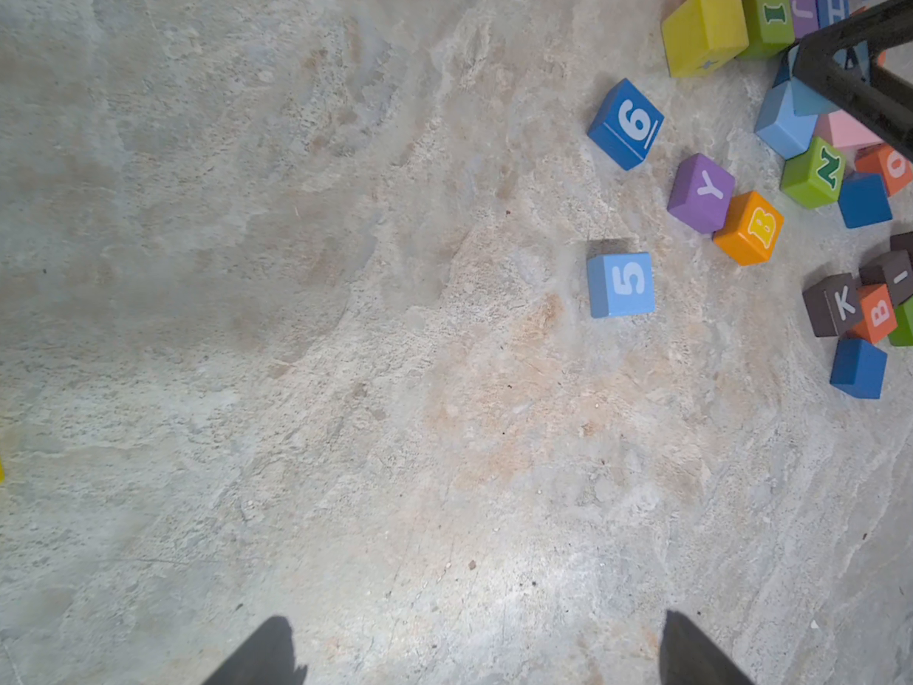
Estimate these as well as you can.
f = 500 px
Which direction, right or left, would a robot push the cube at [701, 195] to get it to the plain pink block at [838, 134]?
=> Right.
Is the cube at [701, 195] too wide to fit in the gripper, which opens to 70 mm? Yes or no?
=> No.
